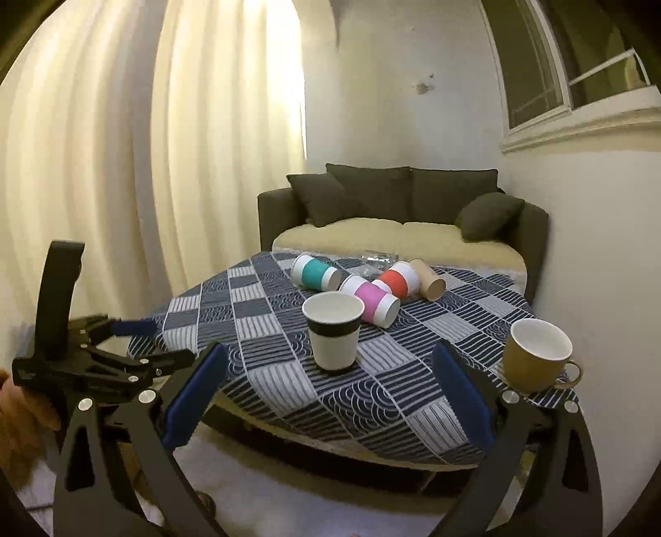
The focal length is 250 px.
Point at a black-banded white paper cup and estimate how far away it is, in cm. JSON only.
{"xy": [334, 314], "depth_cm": 29.9}
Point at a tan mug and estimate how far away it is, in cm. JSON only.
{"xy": [536, 355], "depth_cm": 20.5}
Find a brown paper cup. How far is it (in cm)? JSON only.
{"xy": [432, 286], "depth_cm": 46.9}
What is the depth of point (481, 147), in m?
1.237
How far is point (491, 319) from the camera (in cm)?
40.3
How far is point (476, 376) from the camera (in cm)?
8.0
